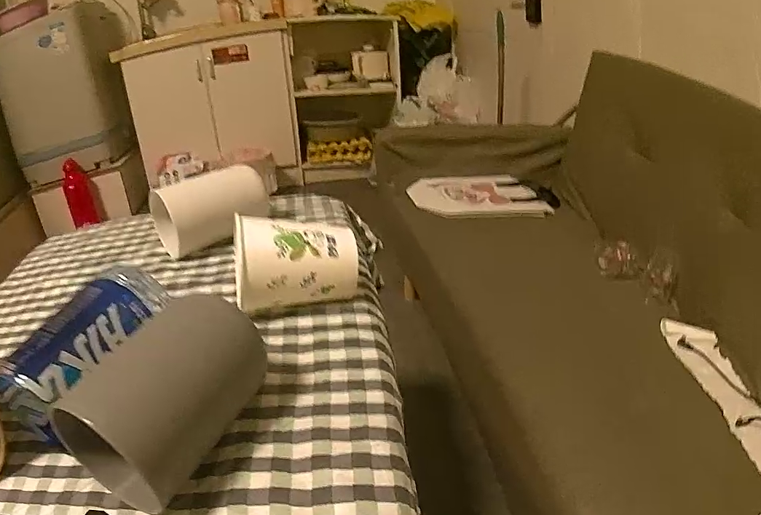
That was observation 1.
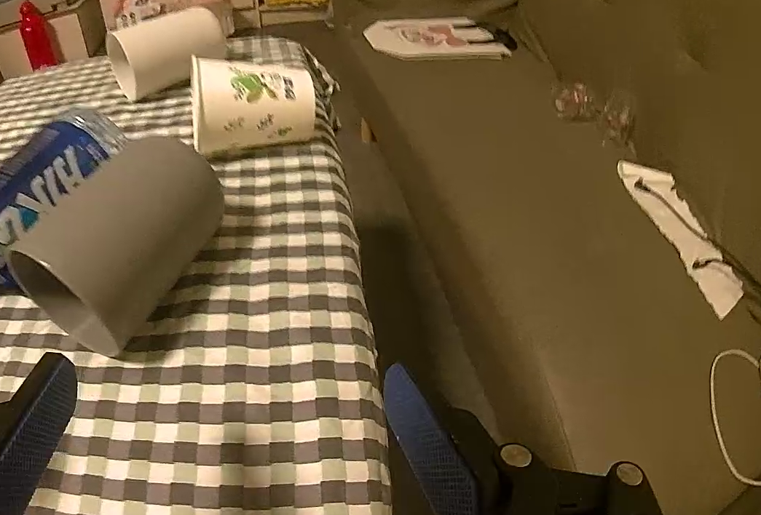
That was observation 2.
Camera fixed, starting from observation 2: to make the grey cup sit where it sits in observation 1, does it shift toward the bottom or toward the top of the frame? toward the bottom
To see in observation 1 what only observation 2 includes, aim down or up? down
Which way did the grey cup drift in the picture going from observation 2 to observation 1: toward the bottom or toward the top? toward the bottom
